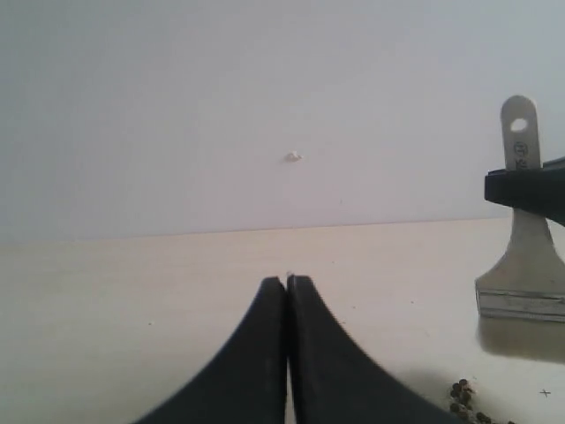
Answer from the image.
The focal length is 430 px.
Input: Give me the depth of the point at 361,26.
Output: 61.5 cm
Input: At what distance from the camera does the point at 91,87 appear?
Output: 58.6 cm
Input: For this image, is the camera closer to the point at 244,99 or not, when compared with the point at 370,210?
Output: yep
Input: quick q: the point at 192,303 farther from cam than the point at 234,147?
Output: nope
Input: Give the depth of the point at 231,118 relative to the camera.
Output: 63.7 cm
